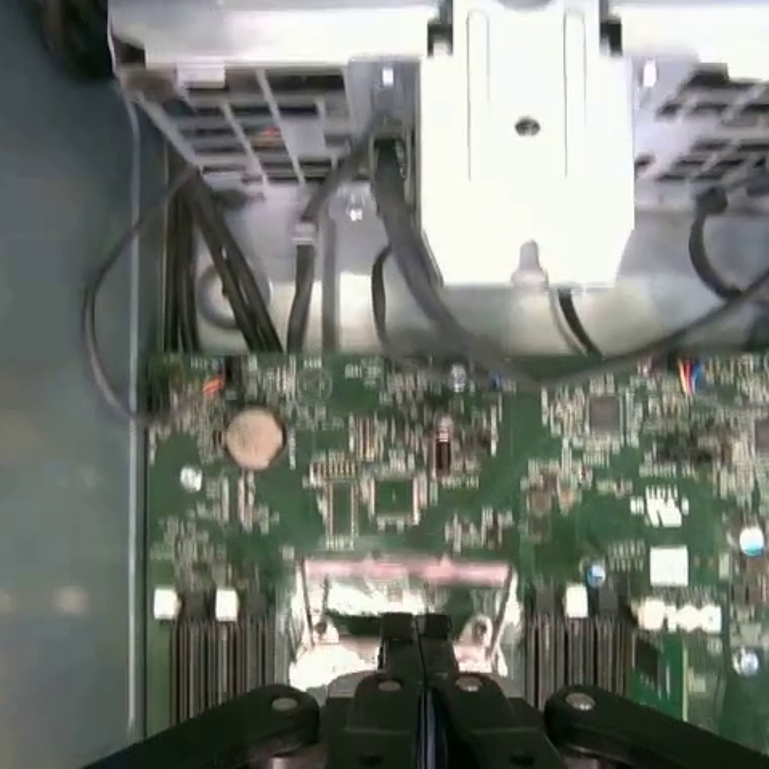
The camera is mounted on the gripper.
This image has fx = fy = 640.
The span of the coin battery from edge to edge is 2cm.
